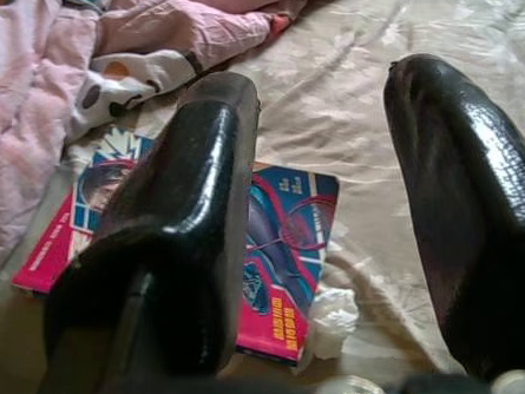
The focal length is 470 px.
what length is the small crumpled white paper
A) 1 centimeter B) 3 centimeters C) 4 centimeters D) 2 centimeters
C
What would you say the width of the small crumpled white paper is?
A) 11 centimeters B) 6 centimeters C) 2 centimeters D) 3 centimeters
D
